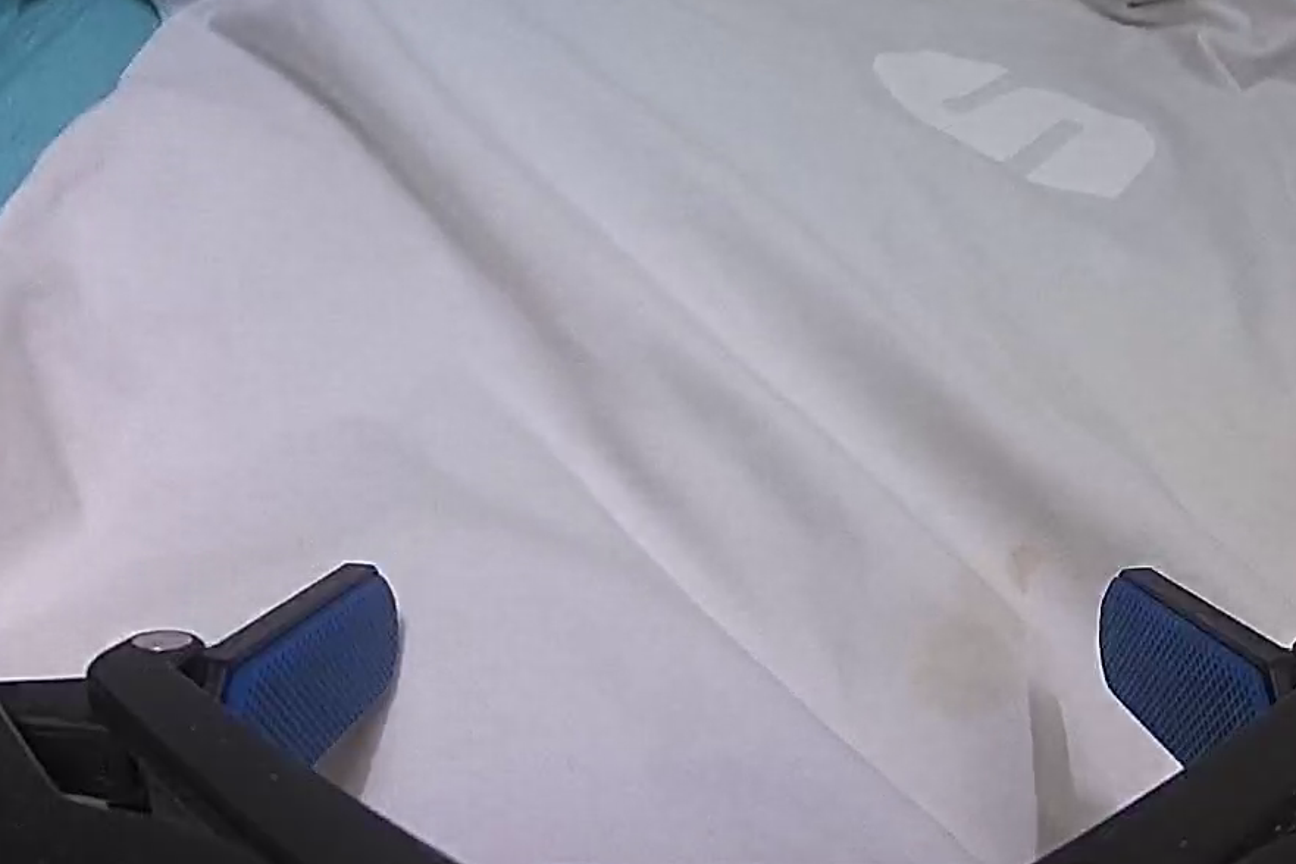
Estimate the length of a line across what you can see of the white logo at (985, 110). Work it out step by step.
True size ≈ 9.6 cm
Opposite edges: (872, 62), (1139, 175)
Size in pixels = √((1139 - 872)² + (175 - 62)²) = 290 px
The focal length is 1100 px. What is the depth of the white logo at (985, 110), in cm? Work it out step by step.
Distance = focal length × true size / size in pixels = 1100 × 9.6 / 290 = 36.4 cm
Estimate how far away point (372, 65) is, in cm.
25.0
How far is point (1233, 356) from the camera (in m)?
0.279
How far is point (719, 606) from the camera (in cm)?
19.1
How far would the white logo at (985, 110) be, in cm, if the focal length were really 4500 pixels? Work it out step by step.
Distance = focal length × true size / size in pixels = 4500 × 9.6 / 290 = 149.0 cm
